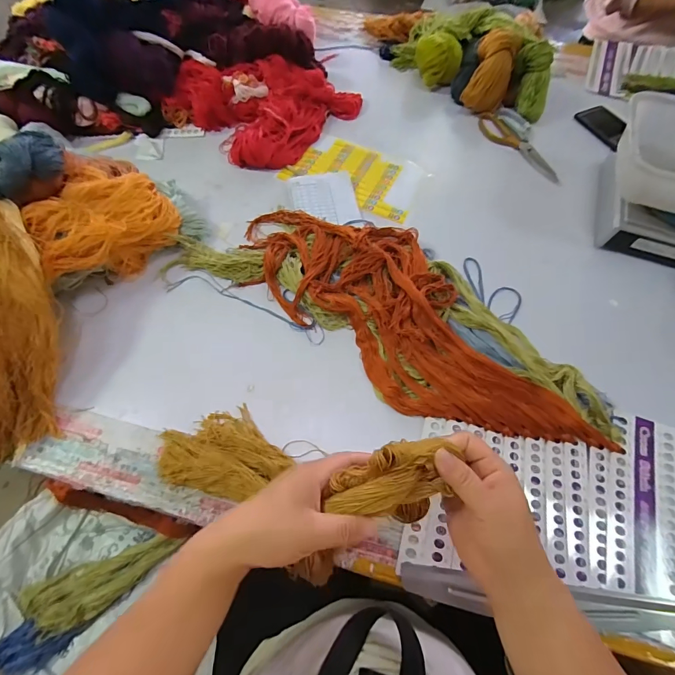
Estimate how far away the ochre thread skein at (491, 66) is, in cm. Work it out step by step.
Opposite edges: (506, 29), (476, 114)
Actual size across the view ≈ 18.2 cm
Size in pixels = √((506 - 476)² + (114 - 29)²) = 90 px
Focal length ≈ 360 px
Distance from the camera = focal length · actual size / size in pixels = 360 · 18.2 / 90 = 72.8 cm
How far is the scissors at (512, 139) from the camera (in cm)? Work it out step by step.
Opposite edges: (479, 116), (560, 183)
Actual size across the view ≈ 20.8 cm
Size in pixels = √((560 - 479)² + (183 - 116)²) = 105 px
Distance from the camera = focal length · actual size / size in pixels = 360 · 20.8 / 105 = 71.3 cm
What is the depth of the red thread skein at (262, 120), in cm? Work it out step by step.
Opposite edges: (160, 105), (362, 105)
Actual size across the view ≈ 40.6 cm
Size in pixels = 362 - 160 = 202 px
Distance from the camera = focal length · actual size / size in pixels = 360 · 40.6 / 202 = 72.4 cm
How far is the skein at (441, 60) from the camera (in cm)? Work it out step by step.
Opposite edges: (436, 32), (436, 88)
Actual size across the view ≈ 12.2 cm
Size in pixels = 88 - 32 = 56 px
Distance from the camera = focal length · actual size / size in pixels = 360 · 12.2 / 56 = 78.4 cm
